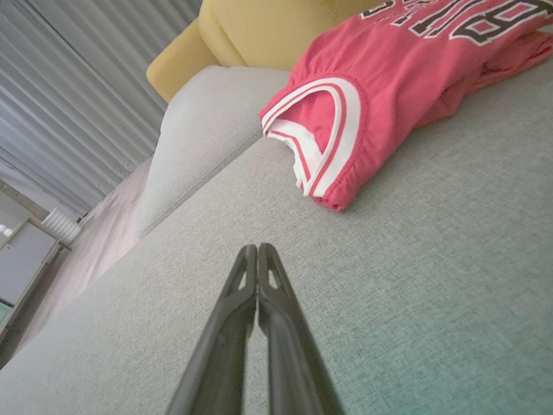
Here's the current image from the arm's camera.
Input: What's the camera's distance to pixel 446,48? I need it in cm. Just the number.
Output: 20.3
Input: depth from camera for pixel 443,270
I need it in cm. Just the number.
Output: 14.7
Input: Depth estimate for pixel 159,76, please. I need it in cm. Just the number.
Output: 256.4
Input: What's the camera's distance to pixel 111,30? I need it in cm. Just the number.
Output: 299.5
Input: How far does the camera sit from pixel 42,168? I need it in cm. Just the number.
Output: 330.2
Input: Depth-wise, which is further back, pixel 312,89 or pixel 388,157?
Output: pixel 312,89
